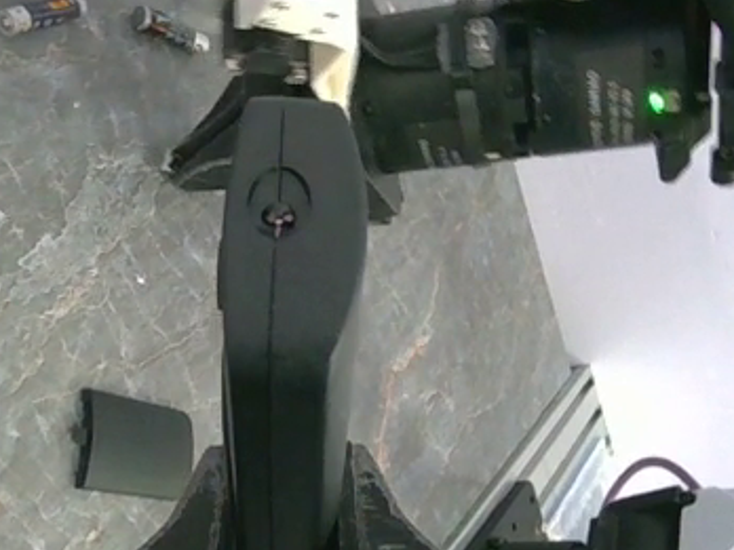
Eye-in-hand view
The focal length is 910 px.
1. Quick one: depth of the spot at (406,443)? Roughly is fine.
It's about 21 inches away.
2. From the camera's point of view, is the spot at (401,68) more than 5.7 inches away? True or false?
True
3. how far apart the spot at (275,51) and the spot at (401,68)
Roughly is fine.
3 inches or so.
